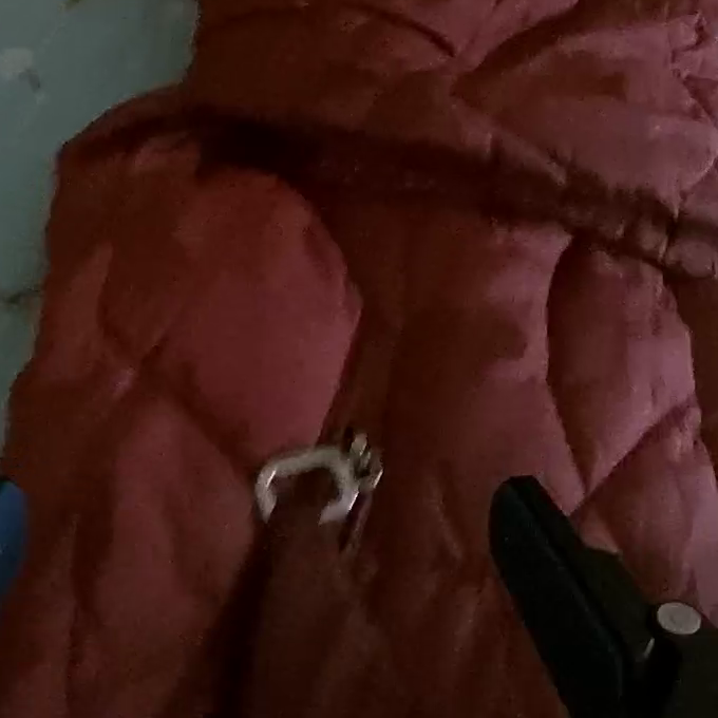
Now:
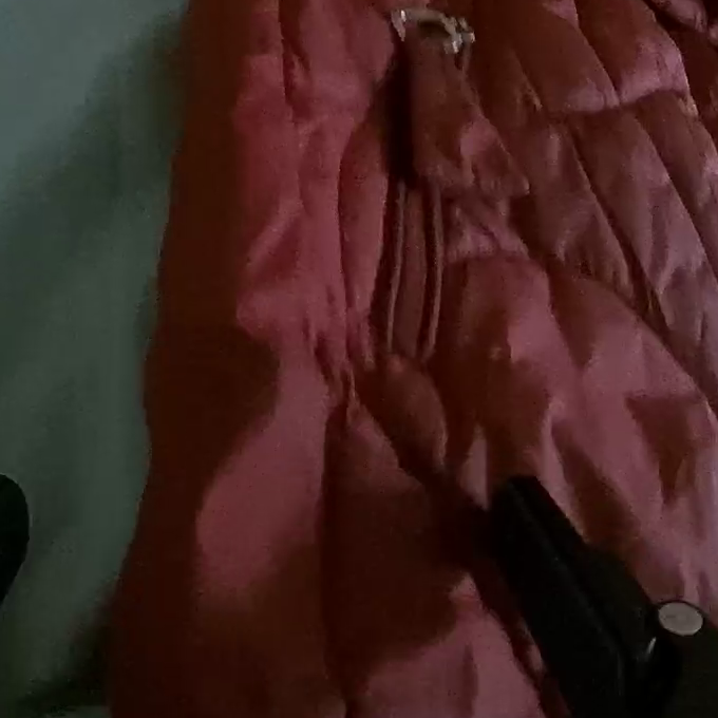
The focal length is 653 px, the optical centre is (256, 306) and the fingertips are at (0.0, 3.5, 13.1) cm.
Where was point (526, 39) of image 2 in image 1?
[457, 449]
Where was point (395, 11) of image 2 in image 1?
[264, 465]
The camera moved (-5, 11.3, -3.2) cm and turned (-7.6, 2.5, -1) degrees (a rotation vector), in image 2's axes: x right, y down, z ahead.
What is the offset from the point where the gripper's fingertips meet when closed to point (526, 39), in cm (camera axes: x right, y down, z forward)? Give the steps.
In image 1: (457, 449)
Lens distortion: too large to triangulate
Depth by eye ≈ 21.1 cm
Right of the camera ≈ 9.9 cm
Down from the camera ≈ -9.8 cm
From the fingertips = (right, down, depth) - fingertips = (9.9, -9.8, 21.1) - (0.0, 3.5, 13.1) = (9.9, -13.3, 8.0) cm
Between the fingers? no
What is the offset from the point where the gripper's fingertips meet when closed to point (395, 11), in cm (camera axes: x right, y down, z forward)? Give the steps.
In image 1: (264, 465)
Lens distortion: too large to triangulate
Depth by eye ≈ 19.5 cm
Right of the camera ≈ 4.6 cm
Down from the camera ≈ -9.7 cm
From the fingertips = (right, down, depth) - fingertips = (4.6, -9.7, 19.5) - (0.0, 3.5, 13.1) = (4.6, -13.2, 6.4) cm
Between the fingers? no
